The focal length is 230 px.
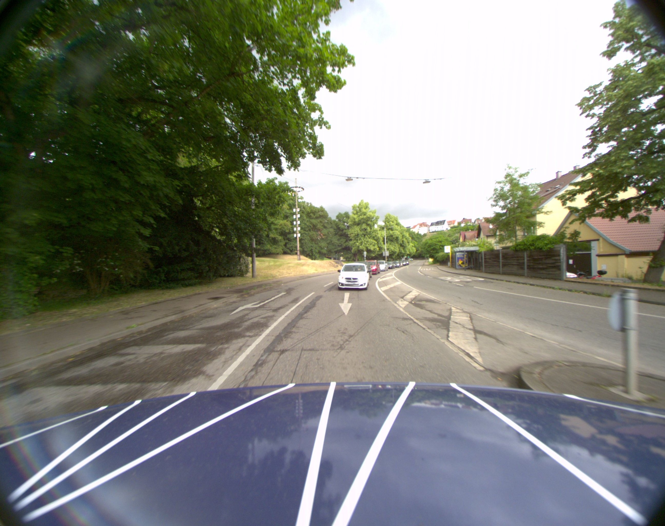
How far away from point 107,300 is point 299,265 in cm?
2414

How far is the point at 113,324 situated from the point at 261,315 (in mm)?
3870

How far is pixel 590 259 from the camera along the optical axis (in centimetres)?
2241

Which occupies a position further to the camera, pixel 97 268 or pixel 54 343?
pixel 97 268

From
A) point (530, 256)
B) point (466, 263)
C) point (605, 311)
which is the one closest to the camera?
point (605, 311)

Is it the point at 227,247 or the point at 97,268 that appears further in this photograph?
the point at 227,247

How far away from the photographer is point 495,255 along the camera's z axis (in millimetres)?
20123

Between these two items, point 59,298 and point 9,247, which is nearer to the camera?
point 9,247

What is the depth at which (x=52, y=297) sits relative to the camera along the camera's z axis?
11263mm

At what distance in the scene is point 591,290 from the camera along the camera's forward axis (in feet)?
33.5

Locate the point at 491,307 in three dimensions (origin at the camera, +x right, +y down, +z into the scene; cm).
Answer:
(560, 147, 830)

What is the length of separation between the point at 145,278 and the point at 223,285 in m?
4.06

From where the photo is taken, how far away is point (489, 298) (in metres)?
10.2

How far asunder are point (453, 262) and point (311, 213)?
47.9 meters

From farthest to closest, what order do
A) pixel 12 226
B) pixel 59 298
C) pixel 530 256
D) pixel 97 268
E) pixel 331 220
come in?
1. pixel 331 220
2. pixel 530 256
3. pixel 59 298
4. pixel 97 268
5. pixel 12 226

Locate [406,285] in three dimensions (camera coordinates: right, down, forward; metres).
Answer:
(4.76, 1.32, 15.34)

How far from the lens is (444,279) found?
63.0 feet

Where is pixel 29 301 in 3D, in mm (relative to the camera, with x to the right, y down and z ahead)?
(-9154, 1070, 7015)

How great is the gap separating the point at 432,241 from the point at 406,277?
37.3 meters

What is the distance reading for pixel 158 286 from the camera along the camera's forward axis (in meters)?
12.9

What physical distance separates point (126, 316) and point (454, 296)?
1255 cm

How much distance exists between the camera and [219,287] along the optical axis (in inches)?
570

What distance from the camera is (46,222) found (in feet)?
19.8
